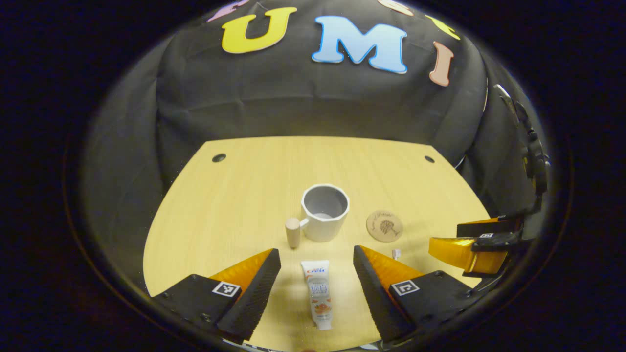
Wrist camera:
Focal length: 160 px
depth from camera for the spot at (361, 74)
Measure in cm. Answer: Maybe 50.2 centimeters.
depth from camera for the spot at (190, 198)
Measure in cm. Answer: Maybe 36.7 centimeters.
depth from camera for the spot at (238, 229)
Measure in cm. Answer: Maybe 31.3 centimeters.
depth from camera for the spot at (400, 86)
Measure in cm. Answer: Maybe 51.6 centimeters.
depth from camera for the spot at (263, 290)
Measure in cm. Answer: Maybe 8.1 centimeters.
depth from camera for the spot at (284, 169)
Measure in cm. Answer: Maybe 50.5 centimeters.
